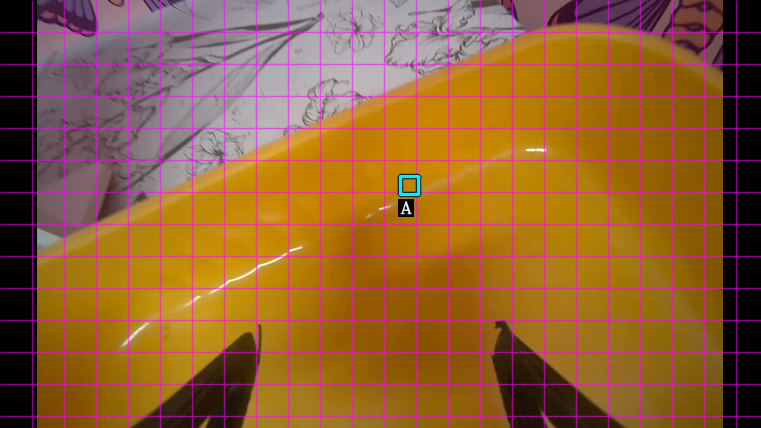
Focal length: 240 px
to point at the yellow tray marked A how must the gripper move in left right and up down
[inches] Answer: right 0.9 inches and up 1.2 inches
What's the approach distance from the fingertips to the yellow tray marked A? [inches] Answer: 3.5 inches
